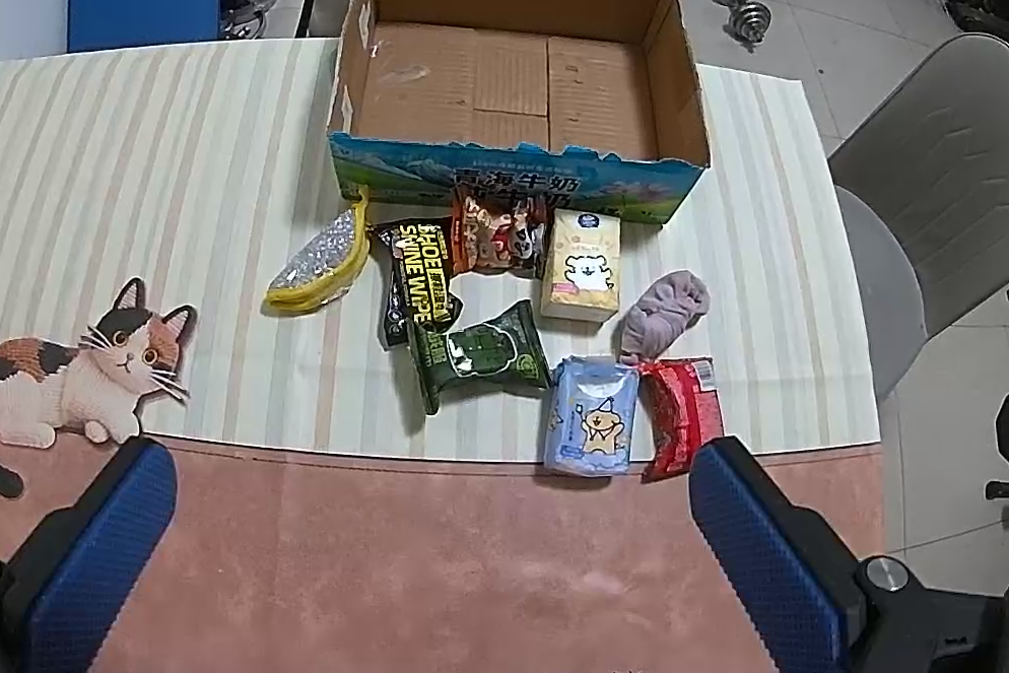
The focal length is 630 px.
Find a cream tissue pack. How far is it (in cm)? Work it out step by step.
Position in the image: (580, 269)
Edges: (578, 319), (585, 212)
Span in the image = sqrt((585 - 578)^2 + (319 - 212)^2) = 107 px
True span ≈ 9.3 cm
Depth = focal length * true span / span in the image = 630 * 9.3 / 107 = 54.8 cm
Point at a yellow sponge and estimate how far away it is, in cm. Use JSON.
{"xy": [321, 259], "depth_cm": 52.1}
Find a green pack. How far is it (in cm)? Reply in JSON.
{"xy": [479, 356], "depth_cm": 47.5}
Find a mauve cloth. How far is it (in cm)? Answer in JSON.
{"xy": [660, 316], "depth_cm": 49.8}
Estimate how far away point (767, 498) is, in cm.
8.7
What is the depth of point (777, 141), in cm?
62.3
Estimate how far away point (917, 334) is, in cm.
81.5
